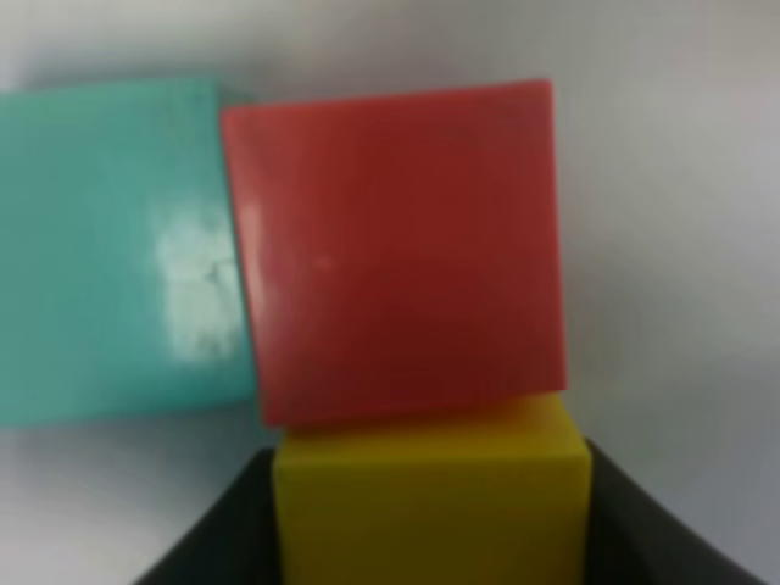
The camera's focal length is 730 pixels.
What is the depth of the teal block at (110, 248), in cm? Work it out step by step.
Actual size ≈ 4.4 cm
Edge pixels: (94, 86), (128, 413)
Size in pixels = √((128 - 94)² + (413 - 86)²) = 329 px
Depth = focal length · actual size / size in pixels = 730 · 4.4 / 329 = 9.8 cm
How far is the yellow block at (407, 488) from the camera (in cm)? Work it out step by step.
Actual size ≈ 4.2 cm
Edge pixels: (274, 488), (590, 488)
Size in pixels = 590 - 274 = 316 px
Depth = focal length · actual size / size in pixels = 730 · 4.2 / 316 = 9.7 cm
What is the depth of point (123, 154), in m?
0.096
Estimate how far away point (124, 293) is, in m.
0.098
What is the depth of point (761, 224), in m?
0.131
